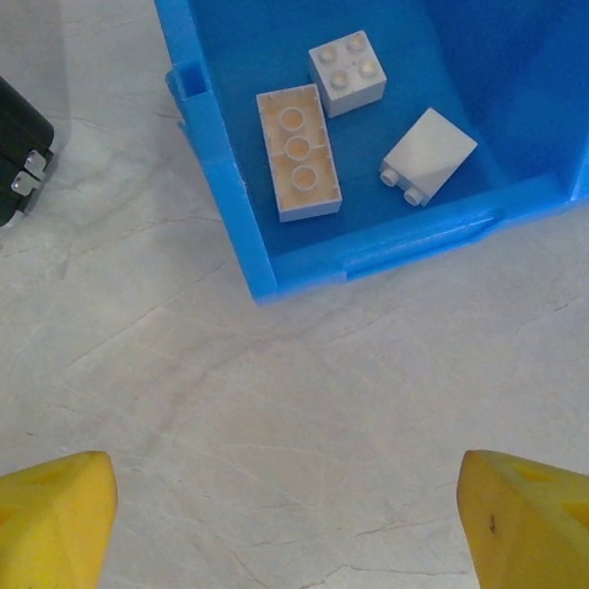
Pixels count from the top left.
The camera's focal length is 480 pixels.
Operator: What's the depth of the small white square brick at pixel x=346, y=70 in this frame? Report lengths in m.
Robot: approximately 0.248 m
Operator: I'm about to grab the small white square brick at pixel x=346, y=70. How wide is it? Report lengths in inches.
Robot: approximately 1.3 in
